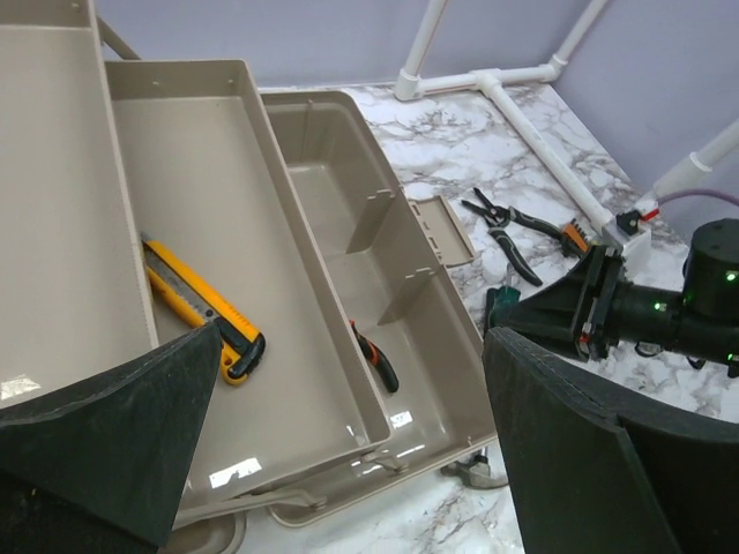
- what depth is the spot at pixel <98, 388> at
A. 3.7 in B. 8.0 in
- A
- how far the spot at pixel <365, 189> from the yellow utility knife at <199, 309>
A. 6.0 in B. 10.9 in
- B
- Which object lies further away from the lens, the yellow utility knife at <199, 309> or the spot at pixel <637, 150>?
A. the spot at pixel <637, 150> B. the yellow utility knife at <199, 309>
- A
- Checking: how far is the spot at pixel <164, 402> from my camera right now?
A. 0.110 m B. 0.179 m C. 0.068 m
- A
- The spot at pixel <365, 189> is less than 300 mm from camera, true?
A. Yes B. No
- B
